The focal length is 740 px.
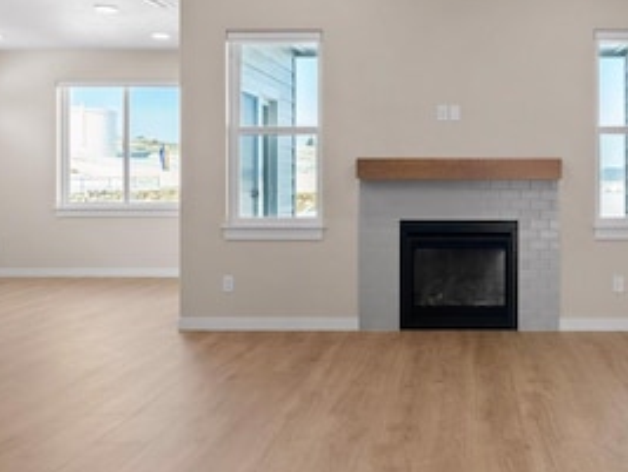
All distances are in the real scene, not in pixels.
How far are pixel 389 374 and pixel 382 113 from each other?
6.83ft

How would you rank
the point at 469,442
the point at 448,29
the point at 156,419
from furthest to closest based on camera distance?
the point at 448,29, the point at 156,419, the point at 469,442

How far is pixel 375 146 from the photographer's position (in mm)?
5577

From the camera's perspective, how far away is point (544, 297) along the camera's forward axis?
5394mm

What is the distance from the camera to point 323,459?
3.12 meters

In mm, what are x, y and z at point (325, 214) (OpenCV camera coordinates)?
(119, -170, 5679)

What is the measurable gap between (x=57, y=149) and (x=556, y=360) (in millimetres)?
6584

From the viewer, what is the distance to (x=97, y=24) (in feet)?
24.2

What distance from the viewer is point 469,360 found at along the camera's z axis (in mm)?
4661

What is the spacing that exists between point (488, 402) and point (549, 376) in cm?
64

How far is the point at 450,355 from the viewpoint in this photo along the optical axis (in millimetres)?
4800

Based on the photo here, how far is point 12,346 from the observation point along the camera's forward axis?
561cm

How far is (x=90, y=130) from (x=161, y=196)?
1.11 m

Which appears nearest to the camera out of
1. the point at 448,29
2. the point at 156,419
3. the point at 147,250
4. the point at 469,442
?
the point at 469,442

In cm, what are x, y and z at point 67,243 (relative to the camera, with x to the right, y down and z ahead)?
(-271, 4, 919)

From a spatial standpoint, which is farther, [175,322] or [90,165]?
[90,165]

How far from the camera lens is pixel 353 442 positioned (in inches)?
130

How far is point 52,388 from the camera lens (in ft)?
14.6

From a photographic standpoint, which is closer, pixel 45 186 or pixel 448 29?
pixel 448 29

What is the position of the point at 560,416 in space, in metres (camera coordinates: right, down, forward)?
(1.19, 0.87, 3.46)

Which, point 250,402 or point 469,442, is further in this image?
point 250,402

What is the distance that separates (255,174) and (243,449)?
2941mm

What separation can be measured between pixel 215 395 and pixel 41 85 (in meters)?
6.13
